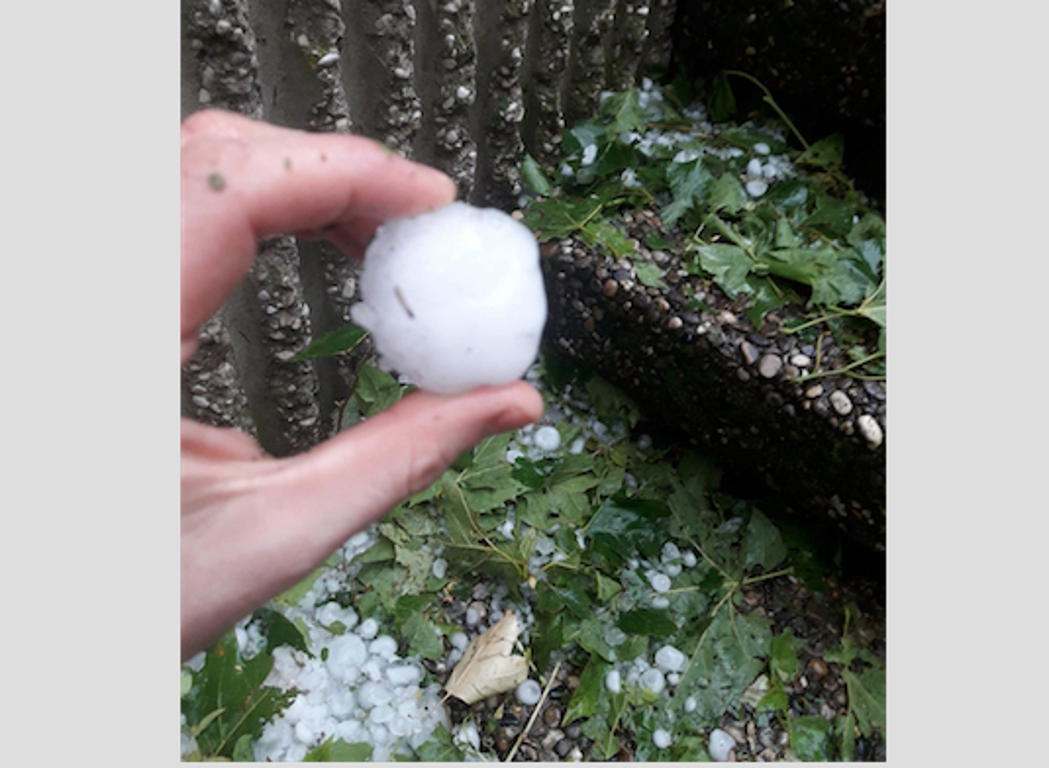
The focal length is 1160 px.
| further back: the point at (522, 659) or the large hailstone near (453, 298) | The point at (522, 659). |
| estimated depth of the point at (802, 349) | 14.2 in. |
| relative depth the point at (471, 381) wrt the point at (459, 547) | -4.4 in. |
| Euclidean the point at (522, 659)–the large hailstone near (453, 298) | 5.6 in. |
